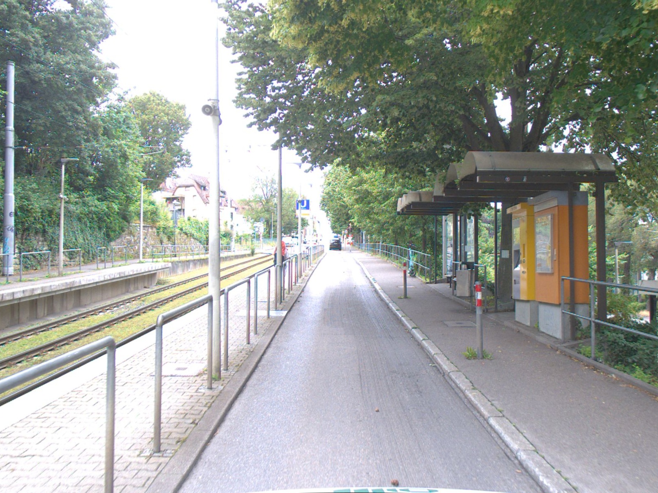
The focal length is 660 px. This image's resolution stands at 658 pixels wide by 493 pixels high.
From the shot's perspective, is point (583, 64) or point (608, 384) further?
point (583, 64)

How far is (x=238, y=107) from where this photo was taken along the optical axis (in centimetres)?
1427

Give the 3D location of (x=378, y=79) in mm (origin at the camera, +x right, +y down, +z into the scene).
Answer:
(645, -2055, 8524)

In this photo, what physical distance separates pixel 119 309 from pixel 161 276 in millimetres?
12063

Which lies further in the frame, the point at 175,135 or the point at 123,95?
the point at 175,135

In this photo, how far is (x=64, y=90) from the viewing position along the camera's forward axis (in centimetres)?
3190

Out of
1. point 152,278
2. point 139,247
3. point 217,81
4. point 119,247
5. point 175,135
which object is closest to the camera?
point 217,81

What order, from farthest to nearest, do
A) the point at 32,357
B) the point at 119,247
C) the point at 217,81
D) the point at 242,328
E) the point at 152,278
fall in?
the point at 119,247, the point at 152,278, the point at 32,357, the point at 242,328, the point at 217,81

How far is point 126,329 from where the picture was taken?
19112 mm

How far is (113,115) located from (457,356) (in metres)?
34.1

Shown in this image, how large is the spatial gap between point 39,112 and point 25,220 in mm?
4478

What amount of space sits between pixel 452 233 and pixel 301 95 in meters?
9.06

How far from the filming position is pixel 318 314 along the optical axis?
13.9 metres

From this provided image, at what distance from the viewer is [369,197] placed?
37.8m

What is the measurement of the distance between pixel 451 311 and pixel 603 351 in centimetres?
562

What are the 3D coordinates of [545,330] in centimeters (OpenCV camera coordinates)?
(337, 125, 1022)

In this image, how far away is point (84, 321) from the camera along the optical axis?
21.2 meters

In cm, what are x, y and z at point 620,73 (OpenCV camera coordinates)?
(324, -183, 727)

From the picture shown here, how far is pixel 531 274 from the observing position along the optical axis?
11.0 meters

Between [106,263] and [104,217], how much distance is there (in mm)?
5785

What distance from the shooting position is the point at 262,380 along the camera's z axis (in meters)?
7.40

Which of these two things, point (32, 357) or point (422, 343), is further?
point (32, 357)

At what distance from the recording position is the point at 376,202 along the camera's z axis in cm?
3297
